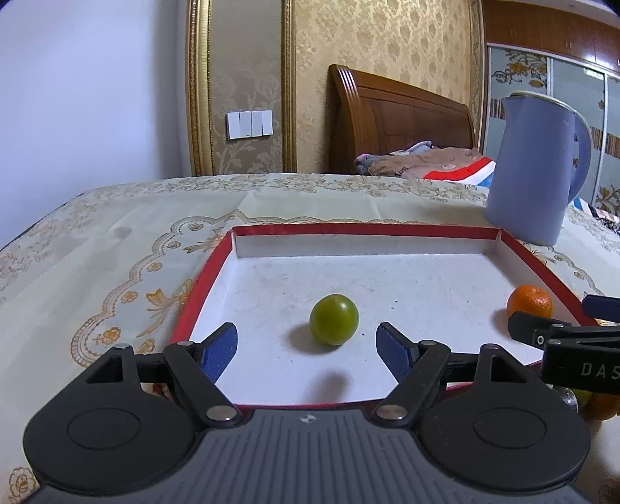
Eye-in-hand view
Pretend the robot grabs the green fruit located at (334, 317) and brings it to the orange located at (530, 300). Does the gripper carry it left or right in the frame? Answer: Right.
The green fruit located at (334, 317) narrower than 6.8 cm? Answer yes or no. Answer: Yes.
